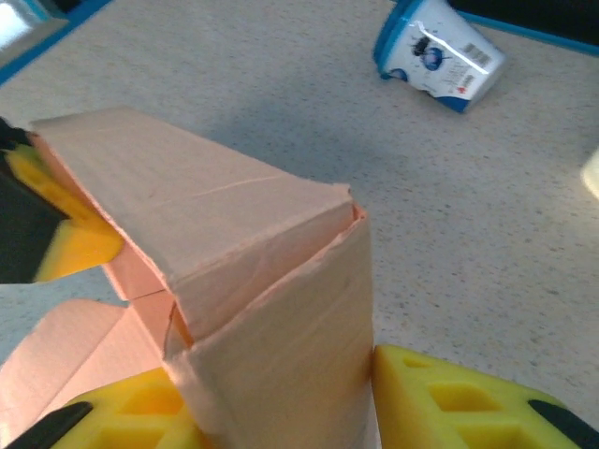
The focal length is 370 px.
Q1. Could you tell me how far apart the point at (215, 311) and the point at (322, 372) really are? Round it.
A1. Roughly 3 cm.

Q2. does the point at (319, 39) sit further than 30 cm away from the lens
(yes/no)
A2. yes

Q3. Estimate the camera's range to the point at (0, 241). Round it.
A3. 15 cm from the camera.

